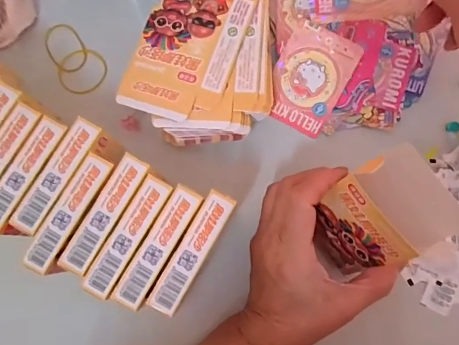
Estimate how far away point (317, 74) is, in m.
0.349
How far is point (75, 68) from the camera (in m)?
0.369
